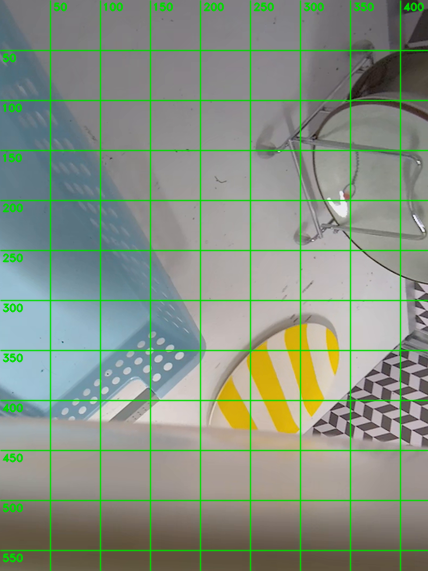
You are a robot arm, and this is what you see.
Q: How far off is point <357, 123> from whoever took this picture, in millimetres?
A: 340
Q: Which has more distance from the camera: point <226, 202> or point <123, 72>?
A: point <226, 202>
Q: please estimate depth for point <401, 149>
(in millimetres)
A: 327
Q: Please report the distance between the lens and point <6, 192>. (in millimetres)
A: 296
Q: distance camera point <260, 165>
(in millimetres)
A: 433
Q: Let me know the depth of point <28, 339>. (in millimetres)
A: 329
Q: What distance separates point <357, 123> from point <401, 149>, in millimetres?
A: 38
